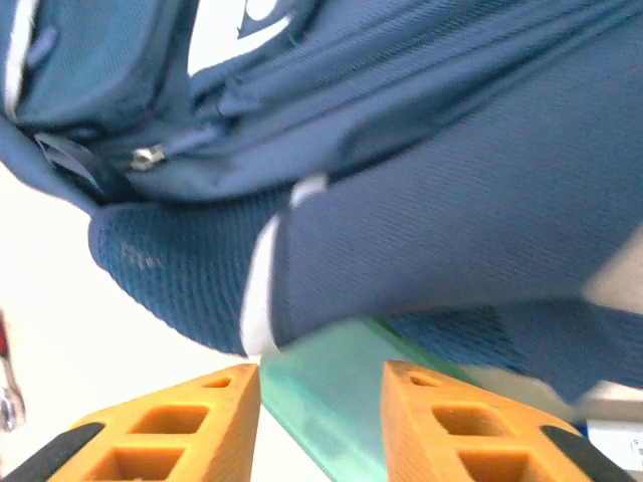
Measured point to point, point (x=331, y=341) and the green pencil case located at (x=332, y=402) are 0.03 m apart.
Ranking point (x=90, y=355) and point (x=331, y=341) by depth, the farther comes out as point (x=90, y=355).
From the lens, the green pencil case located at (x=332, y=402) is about 0.18 m away.
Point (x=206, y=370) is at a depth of 0.25 m.
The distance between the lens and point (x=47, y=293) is 0.40 m.
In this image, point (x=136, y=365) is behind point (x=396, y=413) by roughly 0.22 m.
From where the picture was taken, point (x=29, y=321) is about 0.42 m away.
